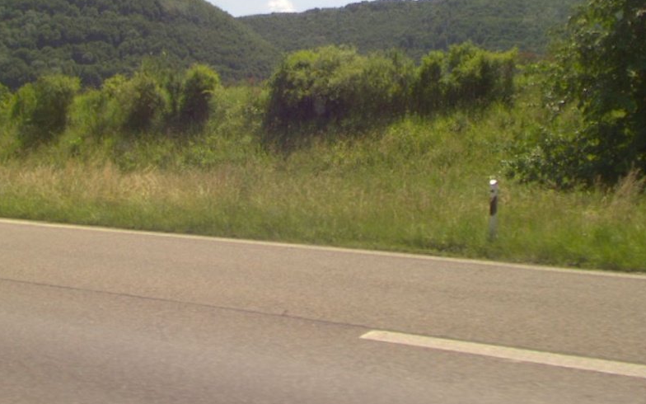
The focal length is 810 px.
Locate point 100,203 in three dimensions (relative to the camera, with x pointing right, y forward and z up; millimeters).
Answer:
(-4541, 16201, -31)

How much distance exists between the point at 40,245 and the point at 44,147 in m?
26.4

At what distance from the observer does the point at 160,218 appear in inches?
585

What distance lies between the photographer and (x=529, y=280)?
9873 millimetres

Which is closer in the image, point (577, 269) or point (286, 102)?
point (577, 269)

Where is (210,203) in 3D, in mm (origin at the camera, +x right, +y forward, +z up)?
(-2085, 14782, -16)

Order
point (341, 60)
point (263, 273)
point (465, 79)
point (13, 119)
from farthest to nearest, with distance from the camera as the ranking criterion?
point (13, 119)
point (341, 60)
point (465, 79)
point (263, 273)

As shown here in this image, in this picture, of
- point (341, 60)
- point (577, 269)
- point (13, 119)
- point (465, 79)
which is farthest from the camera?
point (13, 119)

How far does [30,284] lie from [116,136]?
27.7 m

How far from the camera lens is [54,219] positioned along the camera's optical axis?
1621cm

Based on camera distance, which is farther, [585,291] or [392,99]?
[392,99]

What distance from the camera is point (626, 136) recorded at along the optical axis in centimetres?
2150

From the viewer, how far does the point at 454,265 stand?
35.9 ft

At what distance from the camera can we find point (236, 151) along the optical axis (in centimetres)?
3163

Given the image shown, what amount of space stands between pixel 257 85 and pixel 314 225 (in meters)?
24.3

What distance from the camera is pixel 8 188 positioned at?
18203 millimetres

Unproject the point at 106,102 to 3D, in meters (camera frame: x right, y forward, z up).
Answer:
(-10.14, 36.83, 4.43)

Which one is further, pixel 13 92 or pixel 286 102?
pixel 13 92

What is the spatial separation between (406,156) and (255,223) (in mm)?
14982

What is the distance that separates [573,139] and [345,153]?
8869 mm

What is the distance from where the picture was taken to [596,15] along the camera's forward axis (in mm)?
20185

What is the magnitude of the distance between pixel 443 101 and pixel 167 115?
12013mm

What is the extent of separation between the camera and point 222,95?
3601cm
